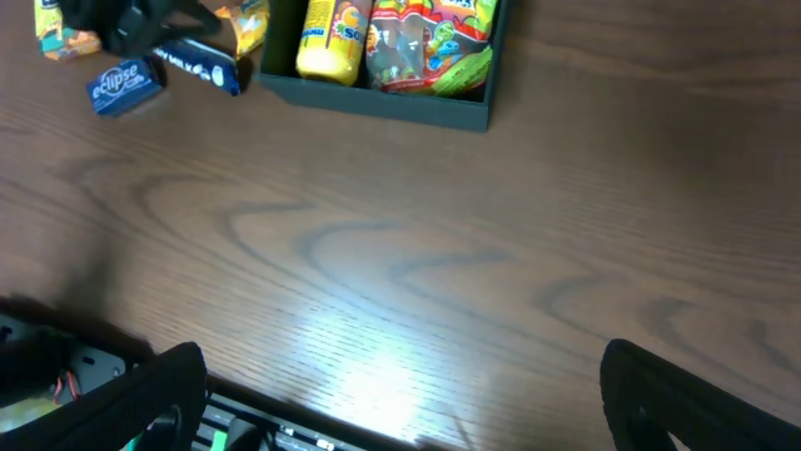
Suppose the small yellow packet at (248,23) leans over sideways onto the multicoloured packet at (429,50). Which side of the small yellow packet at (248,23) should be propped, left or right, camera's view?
Right
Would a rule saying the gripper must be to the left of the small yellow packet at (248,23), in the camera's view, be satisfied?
No
